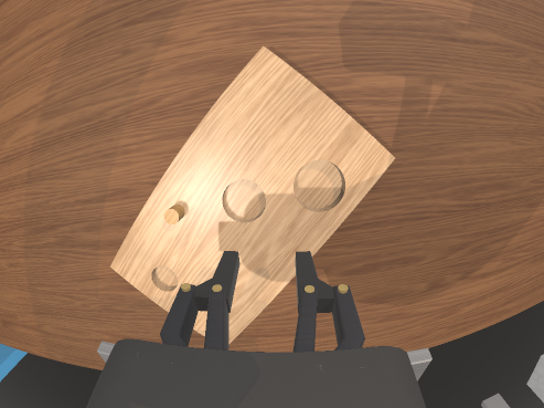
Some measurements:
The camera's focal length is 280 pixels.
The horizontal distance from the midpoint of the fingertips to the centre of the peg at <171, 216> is 66 mm.
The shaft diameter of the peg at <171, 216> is 11 mm.
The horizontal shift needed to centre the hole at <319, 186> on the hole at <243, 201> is 52 mm.
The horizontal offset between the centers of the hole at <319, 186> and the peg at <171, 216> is 101 mm.
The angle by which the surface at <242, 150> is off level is 0 degrees.
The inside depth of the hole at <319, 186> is 11 mm.
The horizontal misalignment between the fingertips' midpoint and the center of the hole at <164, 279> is 91 mm.
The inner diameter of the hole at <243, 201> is 30 mm.
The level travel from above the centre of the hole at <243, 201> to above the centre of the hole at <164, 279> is 90 mm.
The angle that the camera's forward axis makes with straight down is 13 degrees.
